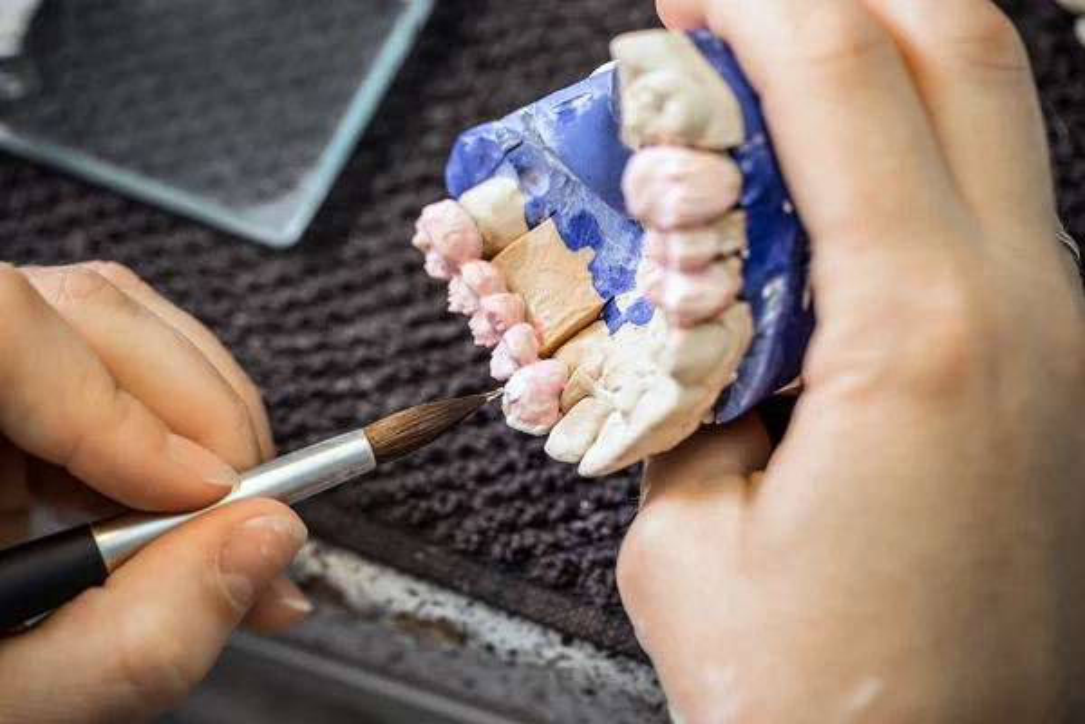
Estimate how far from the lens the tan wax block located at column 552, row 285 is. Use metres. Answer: approx. 0.25 m
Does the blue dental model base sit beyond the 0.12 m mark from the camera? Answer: yes
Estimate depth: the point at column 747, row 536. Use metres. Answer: approx. 0.21 m
